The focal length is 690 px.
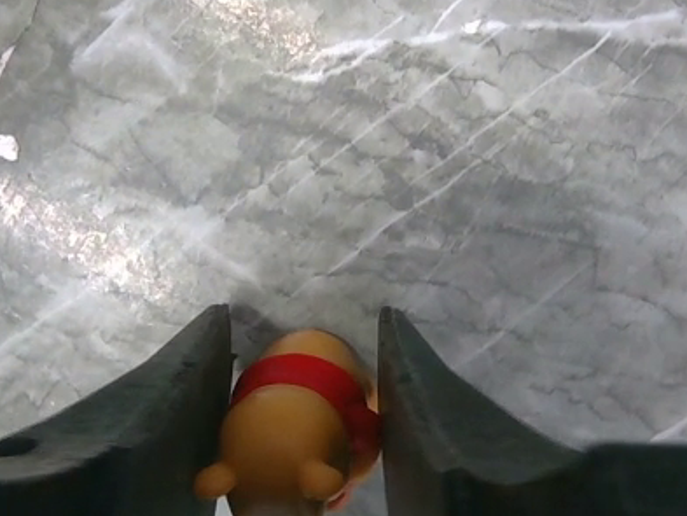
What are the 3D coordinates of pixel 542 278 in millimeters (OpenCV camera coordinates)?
(43, 4, 151)

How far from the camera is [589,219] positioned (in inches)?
5.85

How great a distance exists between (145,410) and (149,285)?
0.069 meters

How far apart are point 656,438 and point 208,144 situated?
0.119 metres

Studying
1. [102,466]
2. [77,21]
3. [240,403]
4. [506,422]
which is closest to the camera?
[102,466]

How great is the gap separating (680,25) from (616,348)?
0.229 feet

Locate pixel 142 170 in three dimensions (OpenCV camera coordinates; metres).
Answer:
(-0.044, -0.019, 0.150)

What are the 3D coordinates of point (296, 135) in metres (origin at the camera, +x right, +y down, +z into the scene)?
(-0.010, -0.026, 0.148)

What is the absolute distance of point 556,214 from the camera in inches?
5.85

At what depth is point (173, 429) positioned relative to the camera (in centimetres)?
8.2

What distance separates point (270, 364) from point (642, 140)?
0.091 m

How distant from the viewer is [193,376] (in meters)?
0.103

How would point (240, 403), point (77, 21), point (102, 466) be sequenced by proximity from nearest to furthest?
1. point (102, 466)
2. point (240, 403)
3. point (77, 21)

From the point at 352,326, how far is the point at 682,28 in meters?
0.094

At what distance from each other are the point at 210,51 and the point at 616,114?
87 millimetres

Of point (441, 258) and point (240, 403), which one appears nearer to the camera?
point (240, 403)

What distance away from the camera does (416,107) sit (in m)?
0.146

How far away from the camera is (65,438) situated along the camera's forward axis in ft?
0.256

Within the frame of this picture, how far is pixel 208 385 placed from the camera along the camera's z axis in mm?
99

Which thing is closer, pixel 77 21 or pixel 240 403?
pixel 240 403

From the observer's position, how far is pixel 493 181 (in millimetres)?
148

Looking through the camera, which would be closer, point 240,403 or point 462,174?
point 240,403

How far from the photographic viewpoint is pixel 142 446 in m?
0.077
